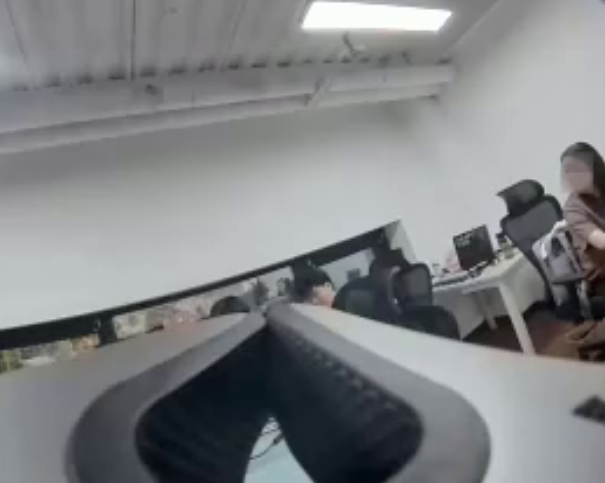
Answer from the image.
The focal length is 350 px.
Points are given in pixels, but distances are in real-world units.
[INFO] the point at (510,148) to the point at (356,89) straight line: 138 cm.
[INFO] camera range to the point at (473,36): 261 cm.
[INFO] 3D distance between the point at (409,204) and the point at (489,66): 139 cm.
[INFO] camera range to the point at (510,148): 270 cm.
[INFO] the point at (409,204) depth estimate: 327 cm.
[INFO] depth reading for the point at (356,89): 252 cm.
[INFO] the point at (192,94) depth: 181 cm.
